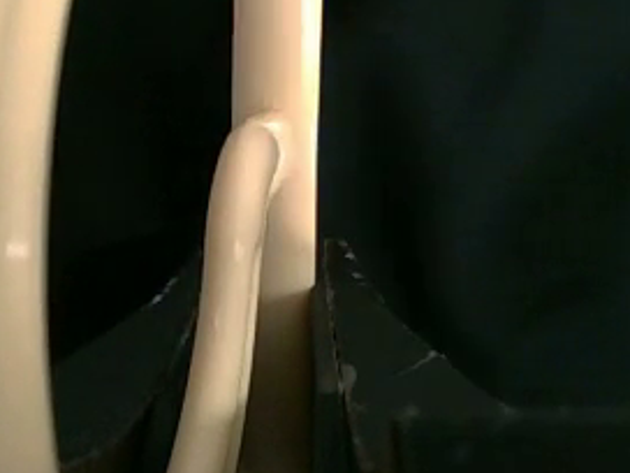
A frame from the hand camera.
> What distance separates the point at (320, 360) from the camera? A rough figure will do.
It's 95 mm away.
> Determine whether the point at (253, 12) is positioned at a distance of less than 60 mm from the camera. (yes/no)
No.
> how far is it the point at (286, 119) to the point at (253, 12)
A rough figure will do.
Around 15 mm.
